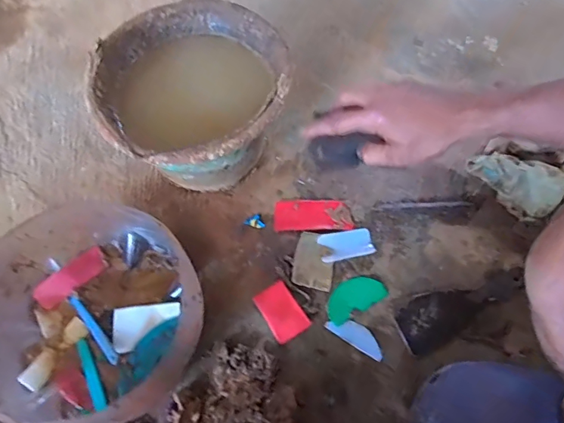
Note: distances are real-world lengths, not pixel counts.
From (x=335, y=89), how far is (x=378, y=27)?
16.8 centimetres

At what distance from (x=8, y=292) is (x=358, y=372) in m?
0.436

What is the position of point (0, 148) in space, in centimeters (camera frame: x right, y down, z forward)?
(-44.3, -10.0, 72.8)

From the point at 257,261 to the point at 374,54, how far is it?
43.4 centimetres

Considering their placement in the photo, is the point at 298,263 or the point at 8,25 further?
the point at 8,25

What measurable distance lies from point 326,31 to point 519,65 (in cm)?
33.6

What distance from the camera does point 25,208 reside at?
676mm

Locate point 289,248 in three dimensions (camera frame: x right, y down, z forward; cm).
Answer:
(1.1, 5.1, 63.1)

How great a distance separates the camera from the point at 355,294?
1.969 feet

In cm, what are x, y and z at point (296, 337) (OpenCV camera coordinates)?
(1.8, 15.9, 57.7)

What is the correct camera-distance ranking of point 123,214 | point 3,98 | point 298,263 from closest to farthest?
point 123,214, point 298,263, point 3,98

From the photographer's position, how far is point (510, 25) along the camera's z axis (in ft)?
2.628

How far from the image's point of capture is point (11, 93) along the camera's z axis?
783 mm

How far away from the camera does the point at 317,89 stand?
2.511 ft

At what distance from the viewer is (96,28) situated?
833 mm

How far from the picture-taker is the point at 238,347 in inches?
22.27

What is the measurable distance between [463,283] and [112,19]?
2.449 ft

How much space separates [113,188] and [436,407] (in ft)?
1.725

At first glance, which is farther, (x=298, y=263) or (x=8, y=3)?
(x=8, y=3)

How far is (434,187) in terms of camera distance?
0.691m

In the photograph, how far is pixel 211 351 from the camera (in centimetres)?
57.6

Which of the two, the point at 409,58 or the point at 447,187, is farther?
the point at 409,58

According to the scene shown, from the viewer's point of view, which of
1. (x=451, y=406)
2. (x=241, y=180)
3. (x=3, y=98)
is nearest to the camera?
(x=451, y=406)
